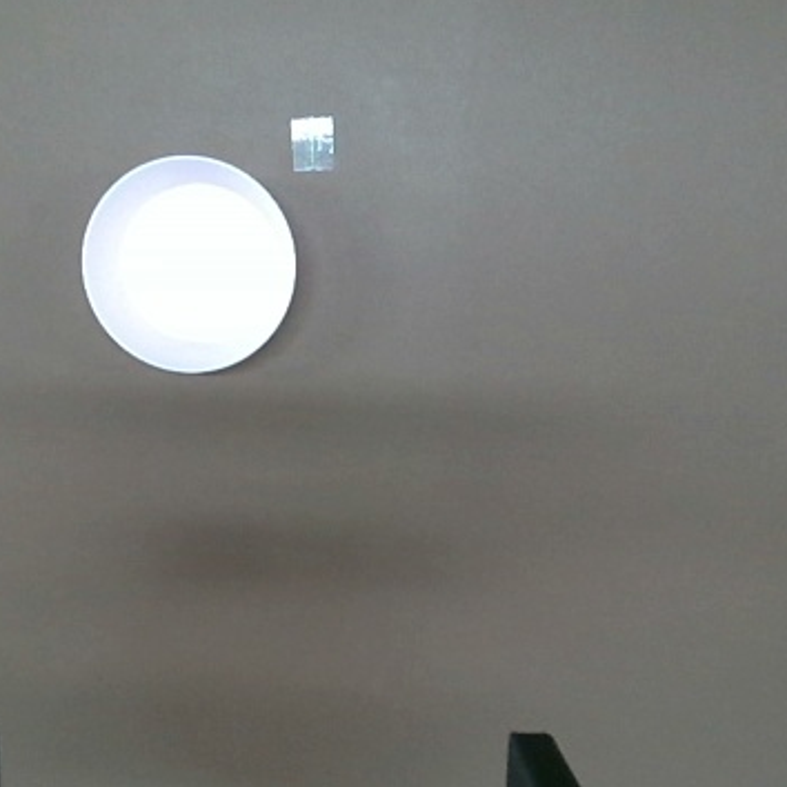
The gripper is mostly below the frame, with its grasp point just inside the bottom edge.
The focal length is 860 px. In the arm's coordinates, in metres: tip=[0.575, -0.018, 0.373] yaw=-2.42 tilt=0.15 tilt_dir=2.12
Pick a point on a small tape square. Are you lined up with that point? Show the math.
Small tape square: pixel (312, 147)
Spot straight below the gripper: (310, 377)
Offset right in the picture: about 0.003 m
Offset up in the picture: about 0.137 m
Picture right, in the arm's axes = (cos(yaw), sin(yaw)) = (cos(-2.42), sin(-2.42)) = (-0.751, -0.661)
Picture up, in the arm's axes = (-sin(yaw), cos(yaw)) = (0.661, -0.751)
Move = offset right * picture right + offset up * picture up = 0.003 * (-0.751, -0.661) + 0.137 * (0.661, -0.751) = (0.088, -0.105) m
New position = tip + move = (0.575, -0.018) + (0.088, -0.105) = (0.663, -0.123) m
Length of the move = sqrt(0.088^2 + (-0.105)^2) = 0.137 m
Lined up (within 0.02 m)? 0.137 >= 0.02, so no
